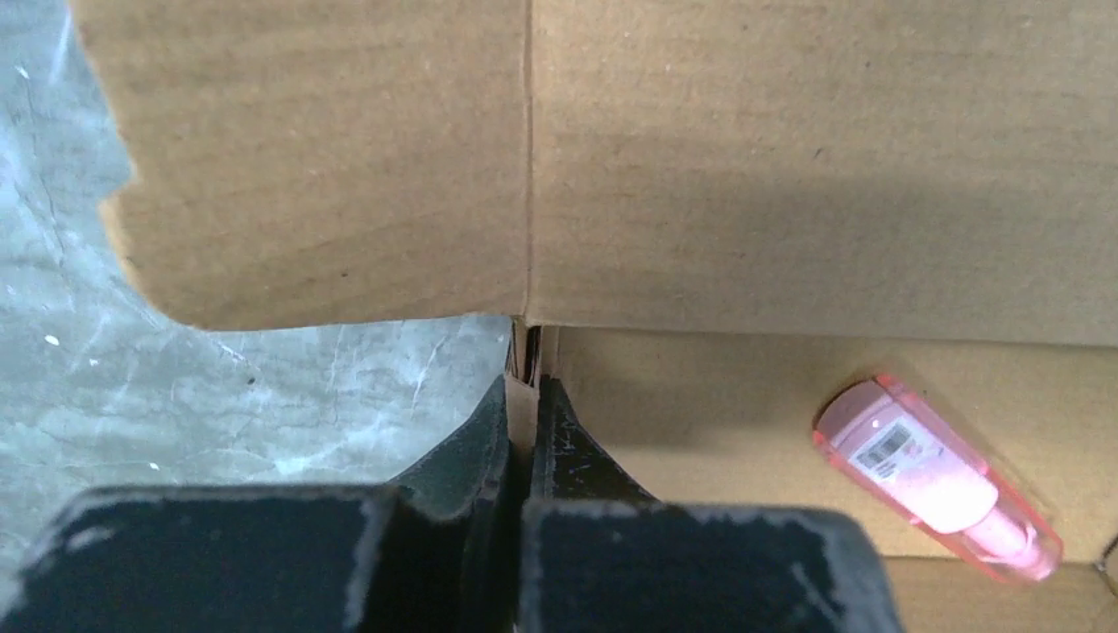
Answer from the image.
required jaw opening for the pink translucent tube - 24 mm
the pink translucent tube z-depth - 138 mm
